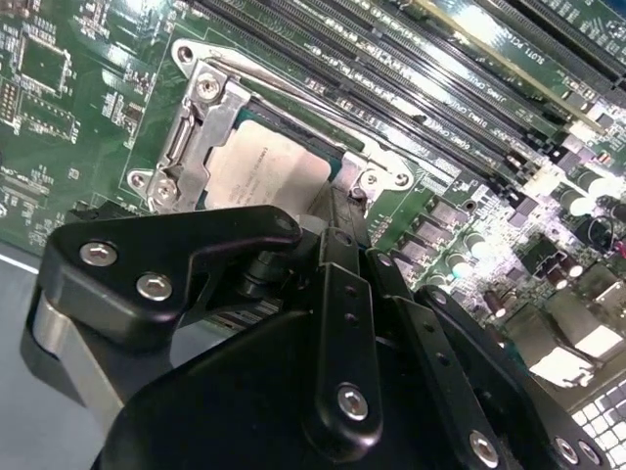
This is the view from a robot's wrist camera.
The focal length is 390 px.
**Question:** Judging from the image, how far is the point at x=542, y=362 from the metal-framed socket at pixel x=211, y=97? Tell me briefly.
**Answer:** Estimated: 17.6 centimeters.

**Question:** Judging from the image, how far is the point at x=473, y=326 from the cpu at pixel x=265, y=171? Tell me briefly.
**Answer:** Estimated: 9.2 centimeters.

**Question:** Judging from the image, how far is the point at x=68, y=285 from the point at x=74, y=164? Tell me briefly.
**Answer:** Estimated: 11.6 centimeters.

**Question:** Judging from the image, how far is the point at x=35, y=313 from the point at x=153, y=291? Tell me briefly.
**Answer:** Estimated: 2.6 centimeters.

